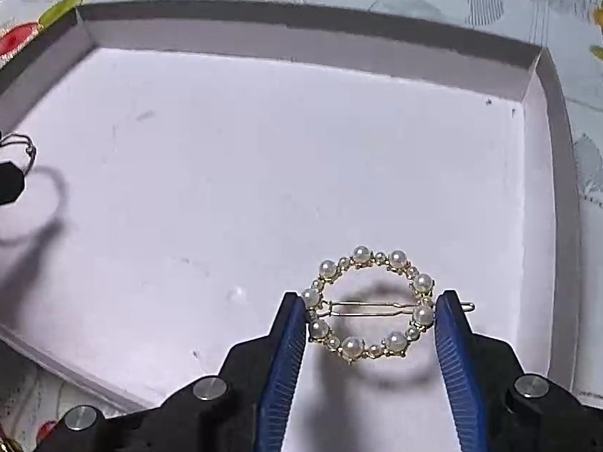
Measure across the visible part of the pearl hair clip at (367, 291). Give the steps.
Real span ≈ 3.6 cm
Edge pixels: (362, 245), (376, 358)
Apparent span = √((376 − 362)² + (358 − 245)²) = 114 px
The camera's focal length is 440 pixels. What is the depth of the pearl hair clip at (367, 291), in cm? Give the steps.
Depth = focal length × real span / apparent span = 440 × 3.6 / 114 = 13.9 cm
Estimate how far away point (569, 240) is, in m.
0.13
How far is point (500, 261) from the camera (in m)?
0.16
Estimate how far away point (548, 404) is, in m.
0.07
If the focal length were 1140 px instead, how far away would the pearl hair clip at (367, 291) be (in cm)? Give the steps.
Depth = focal length × real span / apparent span = 1140 × 3.6 / 114 = 36.0 cm
